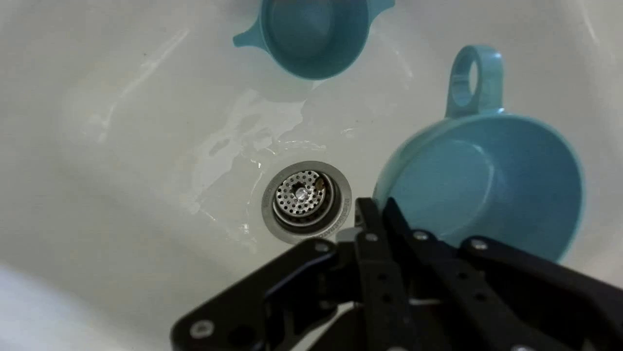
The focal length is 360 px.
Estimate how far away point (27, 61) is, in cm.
31.0
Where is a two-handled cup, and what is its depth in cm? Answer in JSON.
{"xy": [314, 36], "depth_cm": 36.0}
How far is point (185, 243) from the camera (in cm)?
40.8
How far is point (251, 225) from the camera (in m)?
0.43
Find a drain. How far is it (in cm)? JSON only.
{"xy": [304, 197], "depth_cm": 43.7}
